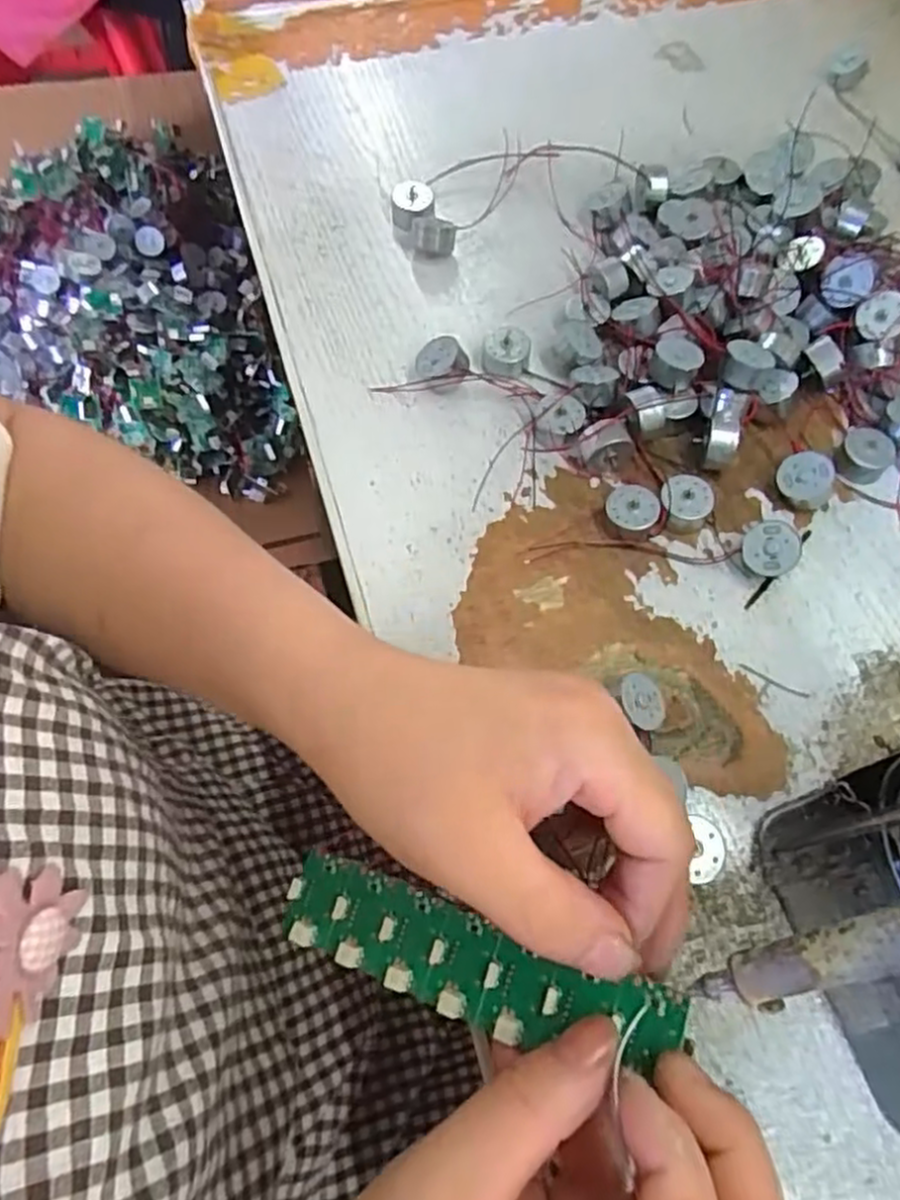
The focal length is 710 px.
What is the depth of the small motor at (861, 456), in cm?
33.6
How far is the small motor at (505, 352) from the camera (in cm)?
35.2
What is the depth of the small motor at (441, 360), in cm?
34.7
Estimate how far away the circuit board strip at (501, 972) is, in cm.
22.4
